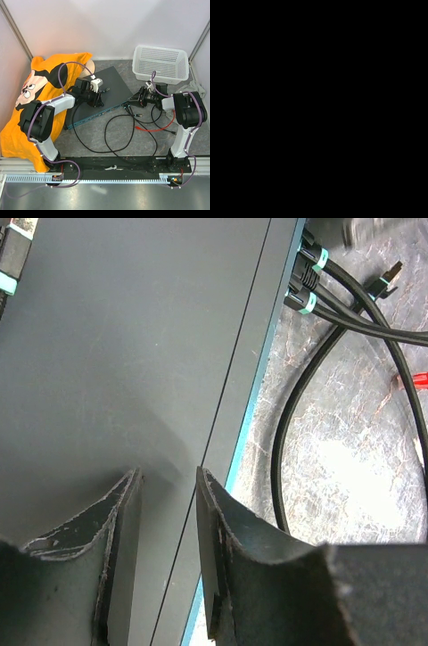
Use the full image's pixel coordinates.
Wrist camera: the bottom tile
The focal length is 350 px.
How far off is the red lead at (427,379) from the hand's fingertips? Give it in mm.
241 millimetres
